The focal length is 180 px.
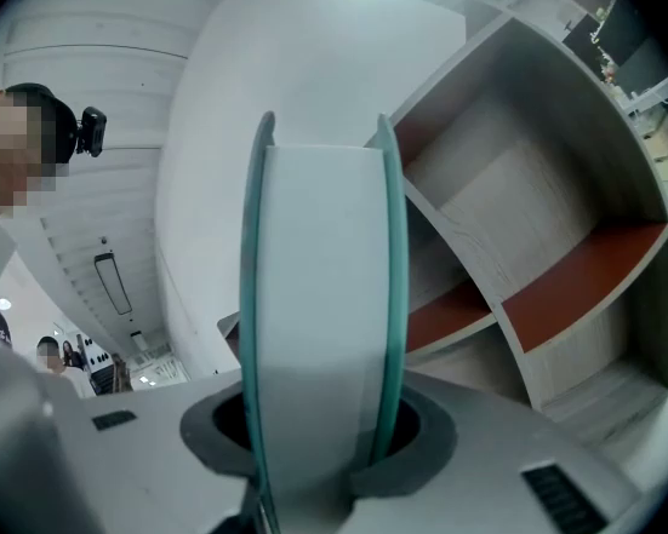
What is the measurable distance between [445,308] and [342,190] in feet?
0.80

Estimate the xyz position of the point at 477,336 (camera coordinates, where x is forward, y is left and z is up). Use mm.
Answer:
(268, -255, -119)

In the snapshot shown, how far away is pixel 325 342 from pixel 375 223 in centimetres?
5.1

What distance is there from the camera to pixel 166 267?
1314mm

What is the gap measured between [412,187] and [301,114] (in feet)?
1.10

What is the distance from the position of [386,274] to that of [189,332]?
1.96m

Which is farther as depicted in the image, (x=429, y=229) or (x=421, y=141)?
(x=429, y=229)

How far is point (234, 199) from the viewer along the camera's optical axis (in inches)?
19.97

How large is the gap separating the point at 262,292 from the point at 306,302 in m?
0.02

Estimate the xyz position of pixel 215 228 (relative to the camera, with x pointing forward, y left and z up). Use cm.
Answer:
(61.4, 45.3, 15.4)

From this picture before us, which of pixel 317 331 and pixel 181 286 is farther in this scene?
pixel 181 286

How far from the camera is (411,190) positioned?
16.5cm

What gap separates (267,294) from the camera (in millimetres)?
65

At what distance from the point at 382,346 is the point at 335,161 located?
79 mm

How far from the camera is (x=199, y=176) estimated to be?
613 mm

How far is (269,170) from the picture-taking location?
0.07 meters

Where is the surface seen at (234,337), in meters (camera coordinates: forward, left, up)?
(0.515, 0.319, -0.226)

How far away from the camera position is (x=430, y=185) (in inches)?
10.26

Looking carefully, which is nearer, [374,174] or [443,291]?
[374,174]

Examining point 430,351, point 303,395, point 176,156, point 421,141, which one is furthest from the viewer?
point 176,156

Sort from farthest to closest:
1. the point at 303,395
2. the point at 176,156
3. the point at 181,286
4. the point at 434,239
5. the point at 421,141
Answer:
the point at 181,286 → the point at 176,156 → the point at 434,239 → the point at 421,141 → the point at 303,395

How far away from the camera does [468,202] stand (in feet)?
0.78

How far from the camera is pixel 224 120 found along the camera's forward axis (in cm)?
45.9
